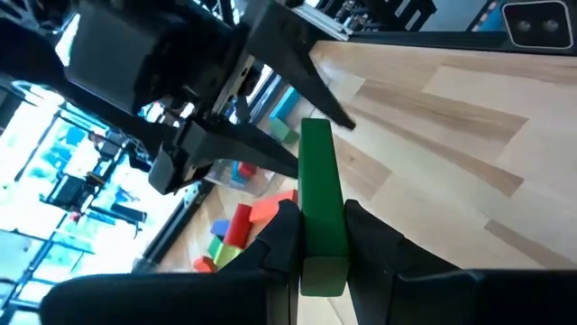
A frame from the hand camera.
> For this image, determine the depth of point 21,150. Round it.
335 cm
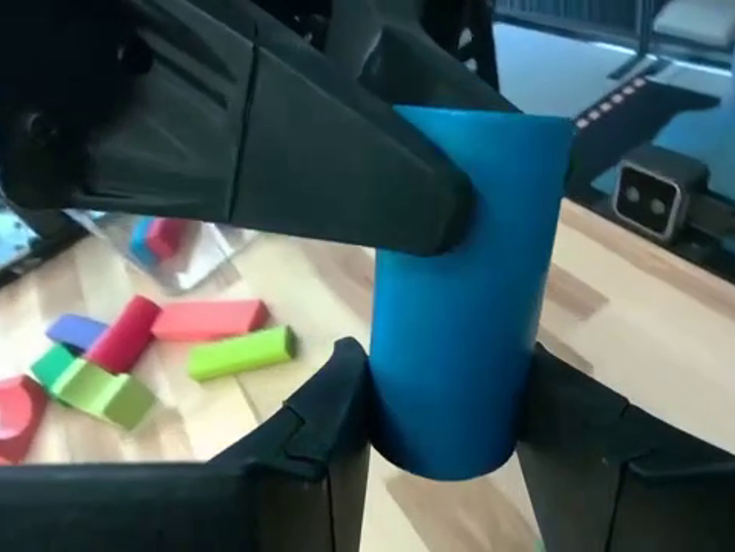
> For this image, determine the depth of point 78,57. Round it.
8 cm
